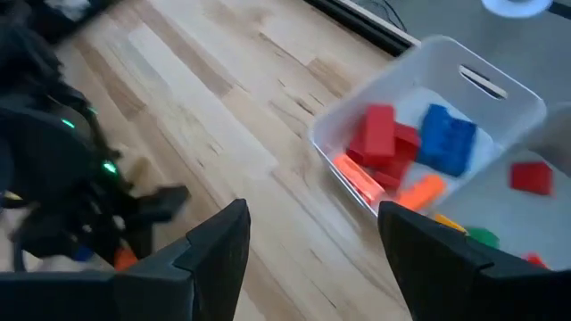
Horizontal side of the fingertips where the small red square plastic block @ (532, 174) appears: right
Side of the blue block @ (447, 132) the gripper is on (as seen in the image): left
